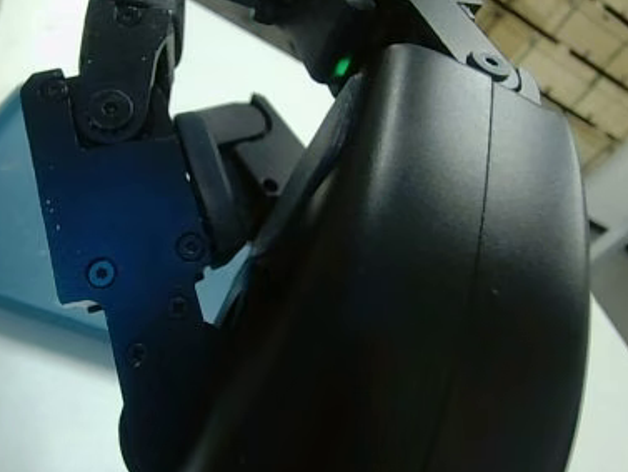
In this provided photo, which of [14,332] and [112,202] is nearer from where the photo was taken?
[112,202]

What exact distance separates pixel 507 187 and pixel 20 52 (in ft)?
1.105

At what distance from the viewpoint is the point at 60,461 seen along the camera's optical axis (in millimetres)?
170

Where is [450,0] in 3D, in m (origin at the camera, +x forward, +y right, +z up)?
(0.096, 0.026, 0.045)

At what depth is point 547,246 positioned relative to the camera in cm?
6.6

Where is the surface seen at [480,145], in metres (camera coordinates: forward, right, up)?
(0.069, 0.022, 0.012)

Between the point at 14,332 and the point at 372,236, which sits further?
the point at 14,332

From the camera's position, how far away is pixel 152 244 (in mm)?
72

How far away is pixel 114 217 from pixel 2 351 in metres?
0.143

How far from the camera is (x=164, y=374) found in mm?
71

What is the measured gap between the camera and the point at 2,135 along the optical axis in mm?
236

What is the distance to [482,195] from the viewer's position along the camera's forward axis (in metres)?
0.065

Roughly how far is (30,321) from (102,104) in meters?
0.152

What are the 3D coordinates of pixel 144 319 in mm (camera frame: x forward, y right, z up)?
(72, -24, -12)

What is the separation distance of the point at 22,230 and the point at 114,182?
0.563 ft

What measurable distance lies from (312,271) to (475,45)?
5.5 cm

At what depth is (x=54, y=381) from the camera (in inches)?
7.20

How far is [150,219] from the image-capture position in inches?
2.85

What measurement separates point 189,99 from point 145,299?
1.229 feet

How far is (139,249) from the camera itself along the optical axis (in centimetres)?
7.2

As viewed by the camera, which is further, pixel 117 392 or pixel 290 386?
pixel 117 392
